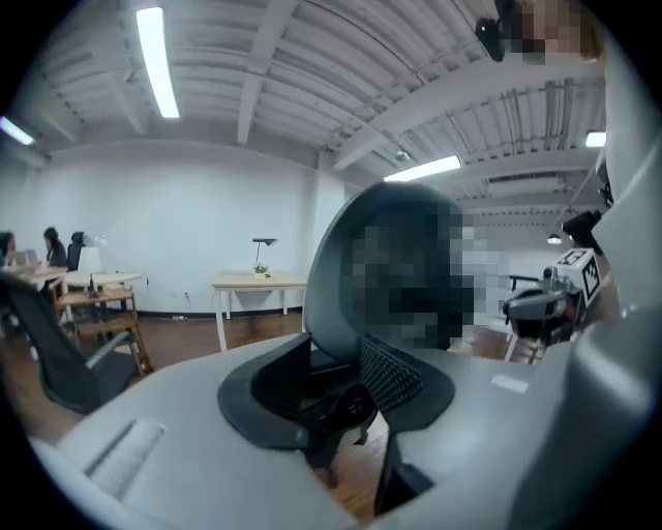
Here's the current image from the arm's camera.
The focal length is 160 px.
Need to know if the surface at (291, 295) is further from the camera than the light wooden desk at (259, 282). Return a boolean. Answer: true
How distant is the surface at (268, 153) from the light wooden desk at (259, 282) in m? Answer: 2.01 m
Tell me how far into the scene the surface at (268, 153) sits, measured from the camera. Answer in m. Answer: 2.06 m
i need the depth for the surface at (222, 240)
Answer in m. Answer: 1.93 m
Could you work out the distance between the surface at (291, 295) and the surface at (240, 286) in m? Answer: 1.29 m
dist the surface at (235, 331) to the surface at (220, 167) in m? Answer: 2.31 m
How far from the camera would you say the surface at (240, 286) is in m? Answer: 1.27 m
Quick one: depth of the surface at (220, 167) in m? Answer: 1.79 m
